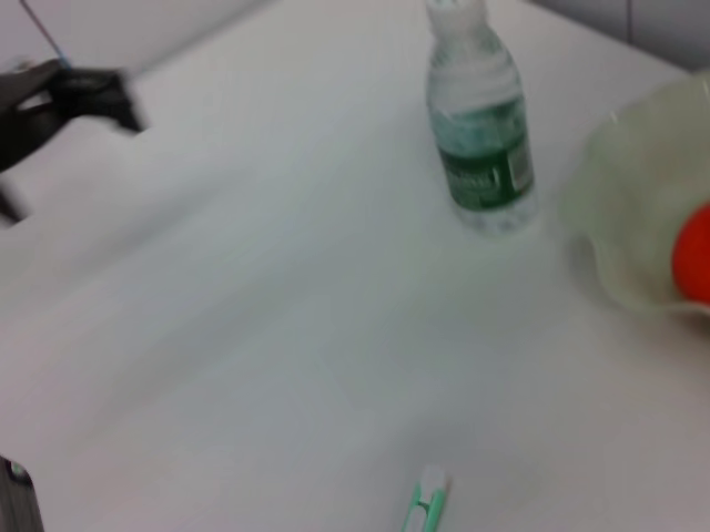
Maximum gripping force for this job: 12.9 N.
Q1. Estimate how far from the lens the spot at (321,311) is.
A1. 47.1 cm

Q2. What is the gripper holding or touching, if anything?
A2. Nothing that can be seen.

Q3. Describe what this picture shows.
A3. A slightly blurry view of a white tabletop with a clear, green-labelled bottle, a pale scalloped bowl holding something red, a green and white object at the bottom edge, and dark parts at the left.

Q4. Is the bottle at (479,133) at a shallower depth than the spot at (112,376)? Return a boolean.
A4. True

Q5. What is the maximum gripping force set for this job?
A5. The maximum gripping force is 12.9 N.

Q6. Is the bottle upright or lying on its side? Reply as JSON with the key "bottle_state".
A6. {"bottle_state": "upright"}

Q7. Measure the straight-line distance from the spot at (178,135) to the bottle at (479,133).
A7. 35.8 cm

